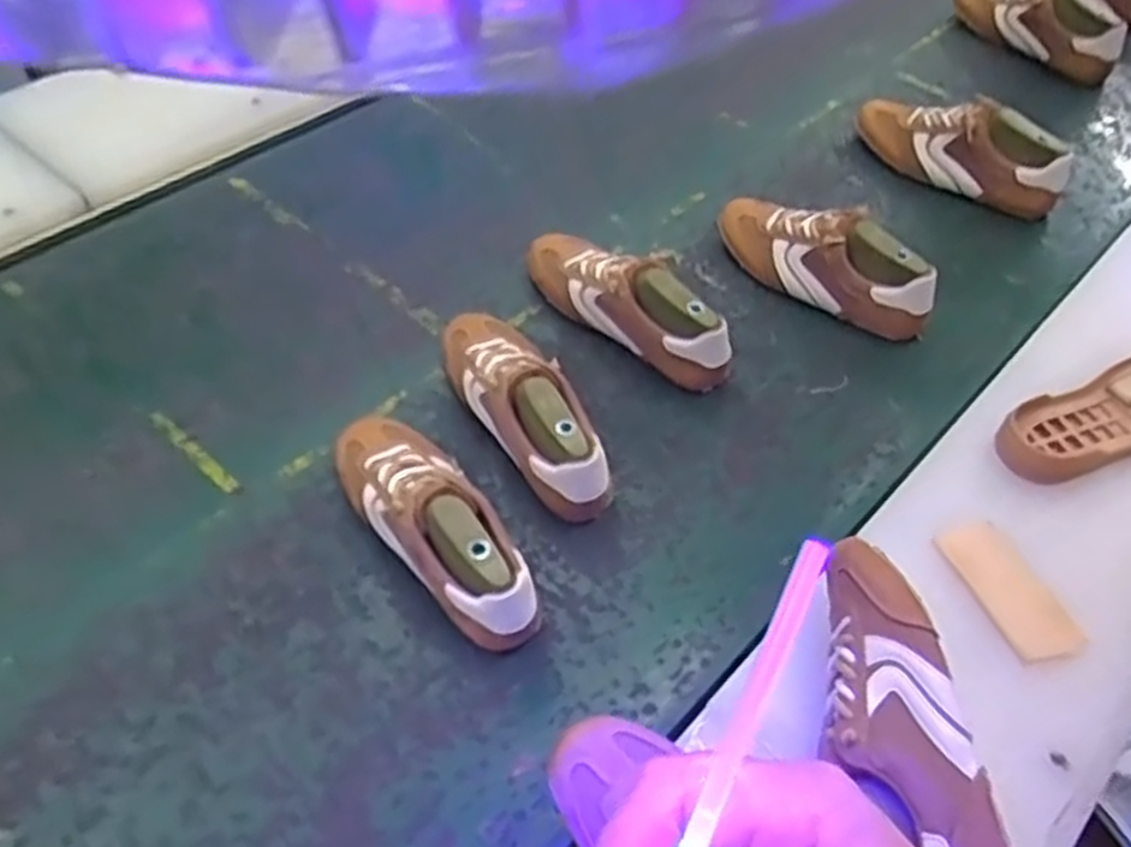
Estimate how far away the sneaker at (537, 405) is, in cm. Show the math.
Edge pixels: (456, 316), (608, 506)
True span across the view ≈ 22.5 cm
Span in the image = √((608 − 456)² + (506 − 316)²) = 243 px
Focal length ≈ 910 px
Depth = focal length × true span ÷ span in the image = 910 × 22.5 ÷ 243 = 84.3 cm
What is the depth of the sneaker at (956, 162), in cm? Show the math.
Edge pixels: (861, 106), (1068, 184)
True span across the view ≈ 28.0 cm
Span in the image = √((1068 − 861)² + (184 − 106)²) = 221 px
Depth = focal length × true span ÷ span in the image = 910 × 28.0 ÷ 221 = 115.3 cm
